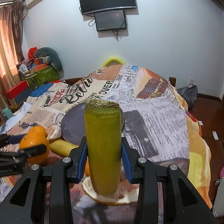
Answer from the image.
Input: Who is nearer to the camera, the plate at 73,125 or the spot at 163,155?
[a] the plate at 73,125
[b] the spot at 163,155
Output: [b]
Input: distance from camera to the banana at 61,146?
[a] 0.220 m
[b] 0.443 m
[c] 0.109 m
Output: [a]
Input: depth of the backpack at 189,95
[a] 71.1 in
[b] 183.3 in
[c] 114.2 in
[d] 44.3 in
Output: [d]
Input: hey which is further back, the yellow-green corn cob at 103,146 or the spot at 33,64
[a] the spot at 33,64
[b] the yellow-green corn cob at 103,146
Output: [a]
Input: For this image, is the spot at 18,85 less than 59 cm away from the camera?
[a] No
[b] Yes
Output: [a]
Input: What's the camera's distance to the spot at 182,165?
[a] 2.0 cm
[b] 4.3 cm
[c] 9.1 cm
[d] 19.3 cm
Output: [d]
